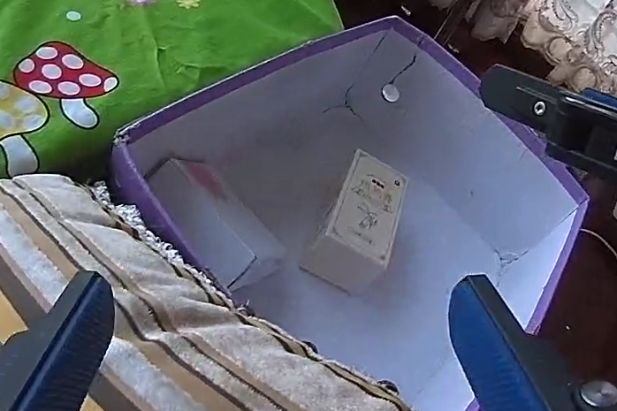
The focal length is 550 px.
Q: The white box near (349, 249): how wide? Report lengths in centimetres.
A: 5.4 cm
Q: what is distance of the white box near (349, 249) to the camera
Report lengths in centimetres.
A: It's 37.2 cm away.
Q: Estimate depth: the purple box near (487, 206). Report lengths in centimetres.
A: About 48.2 cm.
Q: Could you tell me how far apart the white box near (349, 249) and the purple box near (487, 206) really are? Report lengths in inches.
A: They're about 7.2 in apart.
